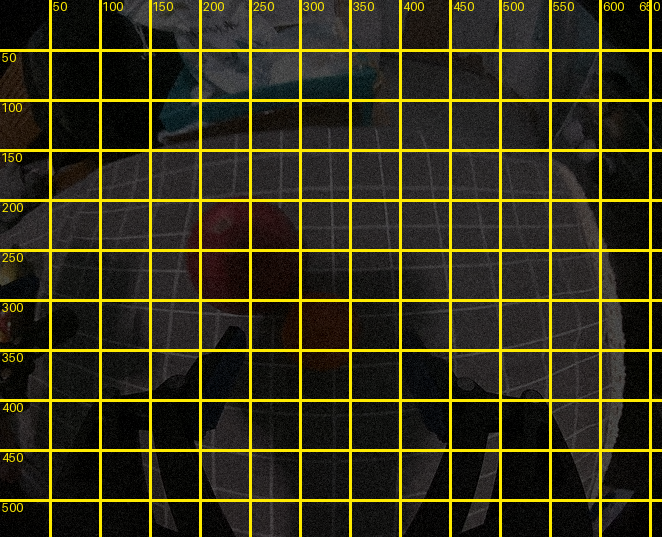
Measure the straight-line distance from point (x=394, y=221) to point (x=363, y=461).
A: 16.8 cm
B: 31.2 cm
A
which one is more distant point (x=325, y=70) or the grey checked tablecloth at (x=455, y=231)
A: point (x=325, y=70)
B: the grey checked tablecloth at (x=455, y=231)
A
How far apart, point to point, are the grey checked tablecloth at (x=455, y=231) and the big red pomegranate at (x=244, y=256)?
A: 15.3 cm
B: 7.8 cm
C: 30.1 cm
A
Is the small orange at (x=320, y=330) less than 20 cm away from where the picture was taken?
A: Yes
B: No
A
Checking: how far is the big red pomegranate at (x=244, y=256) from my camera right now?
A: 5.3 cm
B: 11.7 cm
B
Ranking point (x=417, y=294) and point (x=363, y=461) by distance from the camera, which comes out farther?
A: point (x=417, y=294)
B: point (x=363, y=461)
A
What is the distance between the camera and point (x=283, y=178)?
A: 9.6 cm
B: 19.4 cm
B
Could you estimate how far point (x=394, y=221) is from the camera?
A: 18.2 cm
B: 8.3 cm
A
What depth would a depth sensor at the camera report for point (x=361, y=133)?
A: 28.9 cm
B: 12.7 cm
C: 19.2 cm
C
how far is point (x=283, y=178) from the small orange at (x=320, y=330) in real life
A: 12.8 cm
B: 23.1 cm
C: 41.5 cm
A
